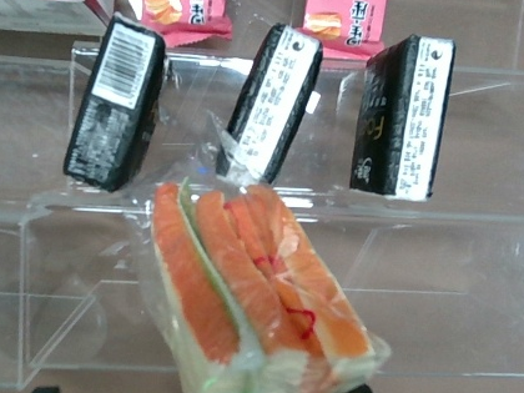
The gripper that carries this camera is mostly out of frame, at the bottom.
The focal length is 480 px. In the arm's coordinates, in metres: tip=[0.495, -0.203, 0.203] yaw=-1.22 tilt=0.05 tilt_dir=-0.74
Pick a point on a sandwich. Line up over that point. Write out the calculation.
Sandwich: at (257, 343)
Where the gripper would land: (207, 390)
Offset right in the picture ≈ 0.015 m
Offset up in the picture ≈ 0.026 m
Picture right, in the arm's axes = (cos(yaw), sin(yaw)) = (cos(-1.22), sin(-1.22)) = (0.344, -0.939)
Picture up, in the arm's axes = (-sin(yaw), cos(yaw)) = (0.939, 0.344)
Move = offset right × picture right + offset up × picture up = 0.015 × (0.344, -0.939) + 0.026 × (0.939, 0.344) = (0.030, -0.005) m
New position = tip + move = (0.495, -0.203) + (0.030, -0.005) = (0.525, -0.208) m
Distance to move = √(0.030² + (-0.005)²) = 0.030 m
Already lined up (within 0.02 m)? 0.030 ≥ 0.02, so no
